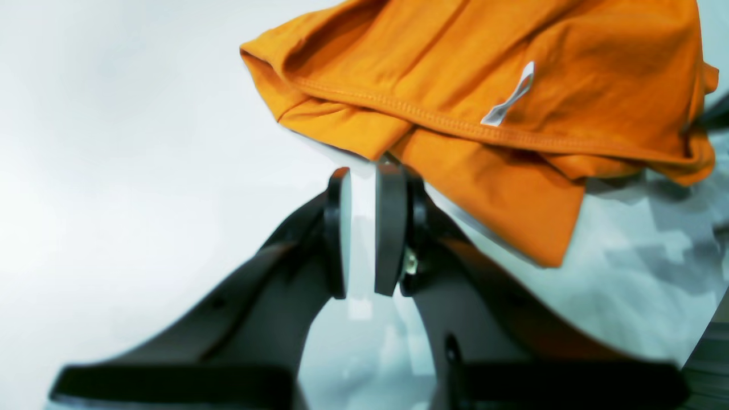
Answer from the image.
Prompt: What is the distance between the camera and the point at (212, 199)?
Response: about 17.7 cm

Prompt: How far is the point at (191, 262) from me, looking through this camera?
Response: about 17.0 cm

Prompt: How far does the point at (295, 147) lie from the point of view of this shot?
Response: about 18.7 cm

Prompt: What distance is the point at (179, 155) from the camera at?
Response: about 17.9 cm

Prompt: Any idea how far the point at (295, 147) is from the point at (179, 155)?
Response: about 6.6 cm

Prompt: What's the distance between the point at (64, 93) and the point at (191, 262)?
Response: about 12.6 cm

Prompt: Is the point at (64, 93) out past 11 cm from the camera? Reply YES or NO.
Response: YES

